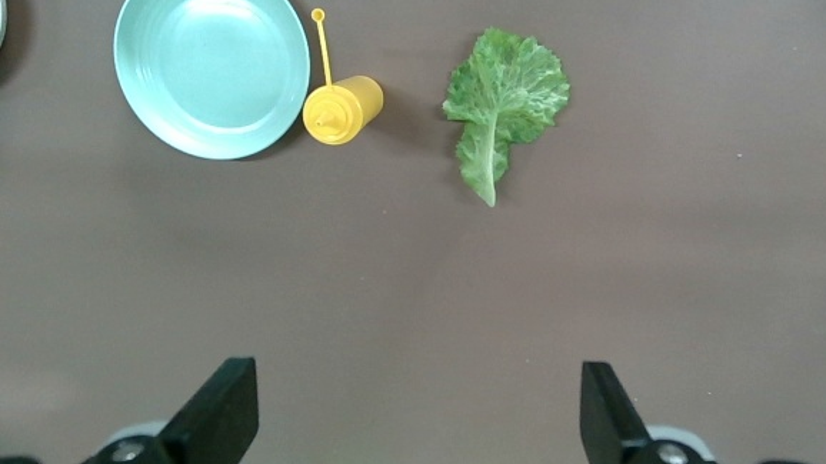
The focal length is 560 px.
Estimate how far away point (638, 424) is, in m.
0.117
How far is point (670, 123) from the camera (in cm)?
57.1
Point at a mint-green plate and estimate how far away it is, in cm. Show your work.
Pixel: (210, 46)
Edge pixels: (115, 58), (307, 58)
Size in pixels = 307 - 115 = 192 px
True size ≈ 19.4 cm
Depth = focal length · true size / size in pixels = 560 · 19.4 / 192 = 56.6 cm
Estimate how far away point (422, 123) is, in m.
0.581
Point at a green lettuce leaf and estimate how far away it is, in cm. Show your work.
Pixel: (509, 89)
Edge pixels: (459, 157), (542, 46)
Size in pixels = √((542 - 459)² + (157 - 46)²) = 139 px
True size ≈ 13.8 cm
Depth = focal length · true size / size in pixels = 560 · 13.8 / 139 = 55.6 cm
